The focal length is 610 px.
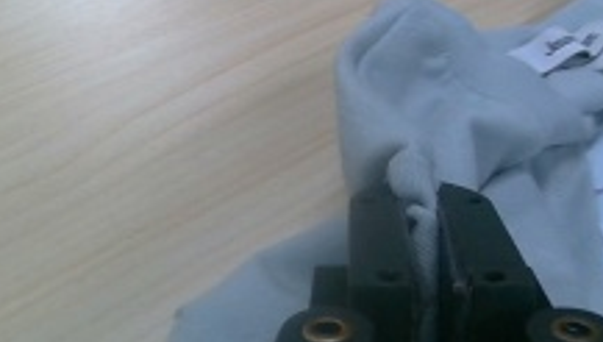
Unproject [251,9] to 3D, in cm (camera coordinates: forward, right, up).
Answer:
(25.8, -2.0, 6.7)

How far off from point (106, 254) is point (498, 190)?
0.119 meters

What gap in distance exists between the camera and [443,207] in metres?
0.106

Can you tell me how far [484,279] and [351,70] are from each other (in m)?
0.097

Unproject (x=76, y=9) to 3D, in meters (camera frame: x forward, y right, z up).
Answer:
(0.249, -0.088, 0.063)

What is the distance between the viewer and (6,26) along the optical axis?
240 millimetres

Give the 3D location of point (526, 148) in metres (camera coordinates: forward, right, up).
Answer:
(0.177, 0.068, 0.007)

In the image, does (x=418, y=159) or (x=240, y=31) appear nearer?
(x=418, y=159)

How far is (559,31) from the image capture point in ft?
0.695

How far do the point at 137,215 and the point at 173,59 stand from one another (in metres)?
0.070

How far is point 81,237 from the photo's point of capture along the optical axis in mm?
189

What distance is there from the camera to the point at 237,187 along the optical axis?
20.3 centimetres

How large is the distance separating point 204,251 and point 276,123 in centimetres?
5.7

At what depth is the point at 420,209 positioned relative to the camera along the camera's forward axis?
0.114 m

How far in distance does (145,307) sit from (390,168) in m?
0.087

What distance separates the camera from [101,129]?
21.4 cm

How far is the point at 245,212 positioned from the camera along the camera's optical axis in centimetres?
19.8

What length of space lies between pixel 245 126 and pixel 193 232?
4.7 centimetres

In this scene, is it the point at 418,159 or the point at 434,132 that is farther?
the point at 434,132

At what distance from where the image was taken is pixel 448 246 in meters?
0.090

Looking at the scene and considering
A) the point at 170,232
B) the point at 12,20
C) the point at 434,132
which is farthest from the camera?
the point at 12,20

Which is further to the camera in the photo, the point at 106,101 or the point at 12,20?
the point at 12,20

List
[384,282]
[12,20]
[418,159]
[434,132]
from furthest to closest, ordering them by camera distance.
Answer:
[12,20] → [434,132] → [418,159] → [384,282]
